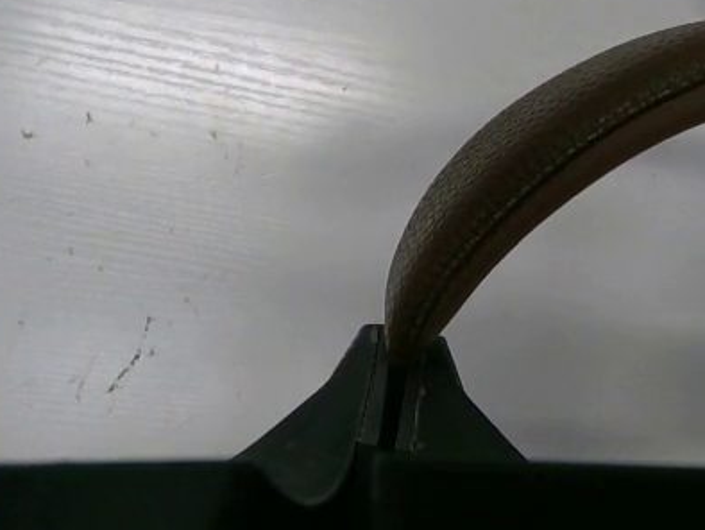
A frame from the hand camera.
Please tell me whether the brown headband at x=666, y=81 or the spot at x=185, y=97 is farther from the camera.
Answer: The spot at x=185, y=97.
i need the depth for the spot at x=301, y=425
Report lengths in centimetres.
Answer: 9.3 cm.
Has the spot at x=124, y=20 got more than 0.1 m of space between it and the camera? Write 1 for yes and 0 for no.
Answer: 1
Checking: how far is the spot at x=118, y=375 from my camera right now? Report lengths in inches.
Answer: 12.9 in.
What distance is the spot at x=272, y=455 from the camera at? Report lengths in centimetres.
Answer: 8.3 cm.
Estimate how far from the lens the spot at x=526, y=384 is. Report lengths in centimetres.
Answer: 33.2 cm.
